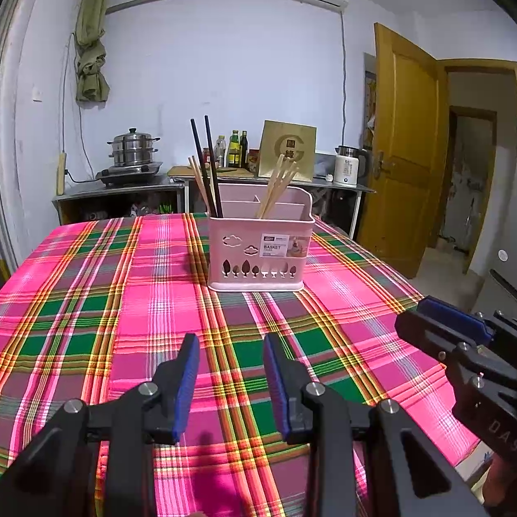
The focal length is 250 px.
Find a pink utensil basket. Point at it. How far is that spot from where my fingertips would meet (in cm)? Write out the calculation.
Where the fingertips would meet: pixel (229, 341), depth ≈ 13.1 cm
Pink utensil basket: pixel (255, 254), depth ≈ 34.4 cm
Forward = object depth - fingertip depth = 34.4 - 13.1 = 21.3 cm
Right of the fingertips ≈ 3.5 cm
Down from the fingertips ≈ -6.2 cm
Distance = √(forward² + right² + down²) = √(21.3² + 3.5² + (-6.2)²) = 22.5 cm
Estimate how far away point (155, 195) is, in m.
1.248
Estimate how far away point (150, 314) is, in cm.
31.3
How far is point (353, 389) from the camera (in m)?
0.217
